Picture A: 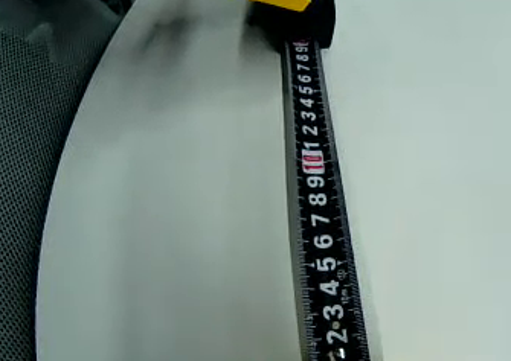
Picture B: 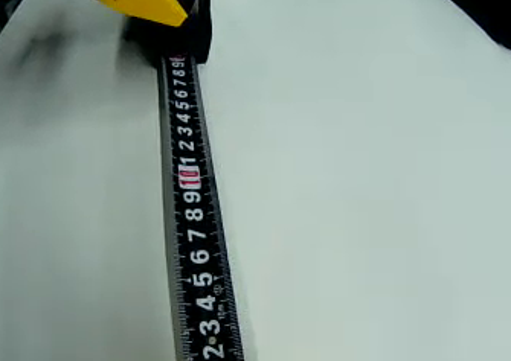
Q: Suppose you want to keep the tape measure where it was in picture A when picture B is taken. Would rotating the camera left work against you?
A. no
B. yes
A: A
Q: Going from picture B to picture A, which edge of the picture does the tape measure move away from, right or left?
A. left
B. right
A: A
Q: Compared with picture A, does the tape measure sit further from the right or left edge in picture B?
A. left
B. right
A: B
